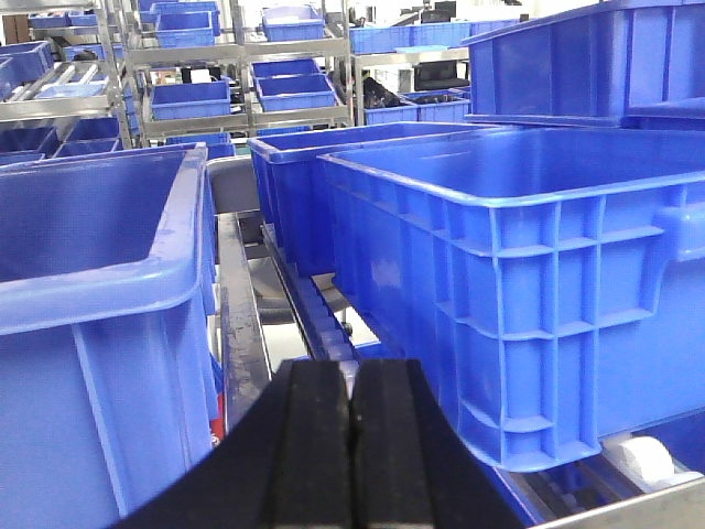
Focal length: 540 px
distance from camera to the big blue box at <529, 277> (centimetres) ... 29.5
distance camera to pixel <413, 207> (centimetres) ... 37.9
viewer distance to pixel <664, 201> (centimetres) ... 30.3
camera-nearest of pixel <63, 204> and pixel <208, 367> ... pixel <208, 367>
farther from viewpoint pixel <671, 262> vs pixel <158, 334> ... pixel <671, 262>
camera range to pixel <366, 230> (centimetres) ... 50.5
